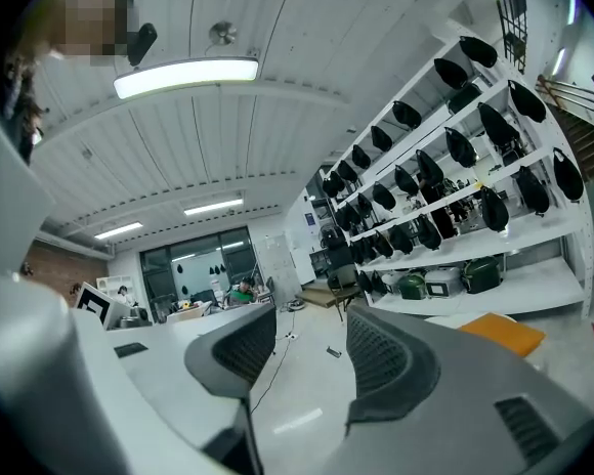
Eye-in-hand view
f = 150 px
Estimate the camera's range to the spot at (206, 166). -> ~2.30 m.
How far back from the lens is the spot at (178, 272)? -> ~4.11 m.
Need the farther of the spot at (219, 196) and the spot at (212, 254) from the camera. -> The spot at (212, 254).
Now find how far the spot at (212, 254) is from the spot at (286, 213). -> ~2.72 m.
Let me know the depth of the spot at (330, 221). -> ~5.90 m.
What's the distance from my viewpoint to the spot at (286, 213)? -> ~5.20 m.
